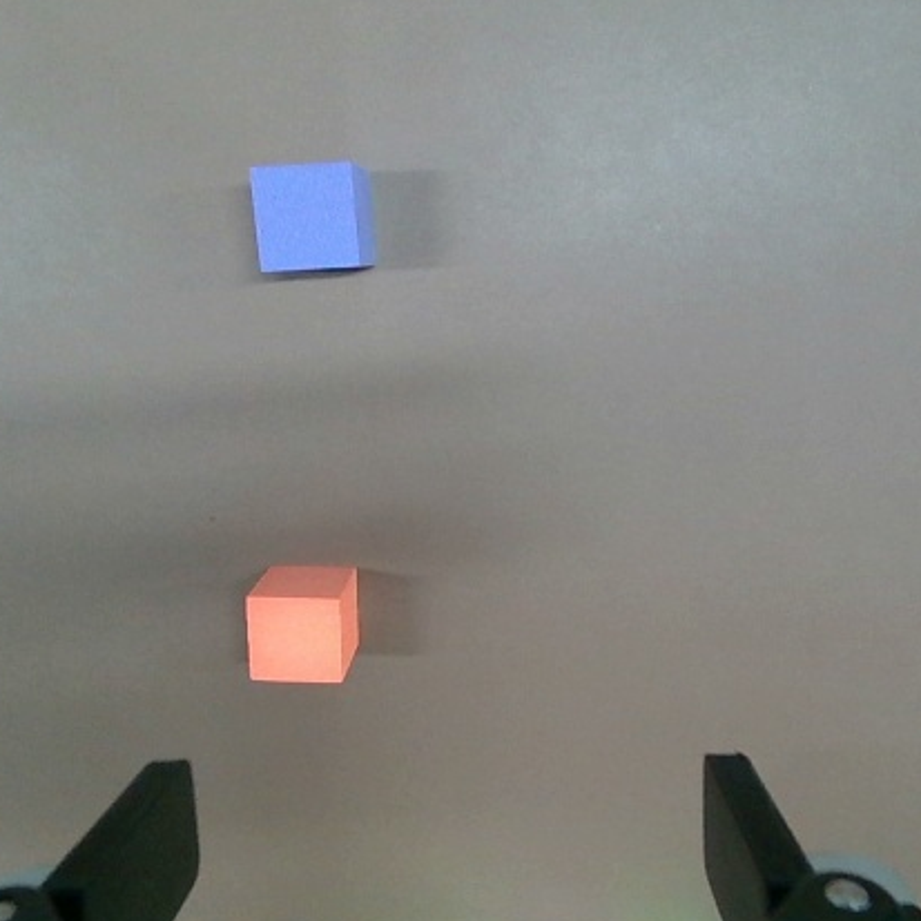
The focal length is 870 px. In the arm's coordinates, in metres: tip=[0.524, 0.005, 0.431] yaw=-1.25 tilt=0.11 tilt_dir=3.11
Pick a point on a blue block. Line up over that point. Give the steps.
Blue block: at (311, 206)
Where the gripper would land: (509, 403)
Offset right in the picture: about -0.113 m
Offset up in the picture: about 0.127 m
Picture right, in the arm's axes = (cos(yaw), sin(yaw)) = (cos(-1.25), sin(-1.25)) = (0.315, -0.949)
Picture up, in the arm's axes = (-sin(yaw), cos(yaw)) = (0.949, 0.315)
Move = offset right * picture right + offset up * picture up = -0.113 * (0.315, -0.949) + 0.127 * (0.949, 0.315) = (0.085, 0.147) m
Goal = tip + move = (0.524, 0.005) + (0.085, 0.147) = (0.609, 0.152) m
Distance to move = sqrt(0.085^2 + 0.147^2) = 0.170 m
Lined up before the move (within 0.02 m)? 0.170 >= 0.02, so no
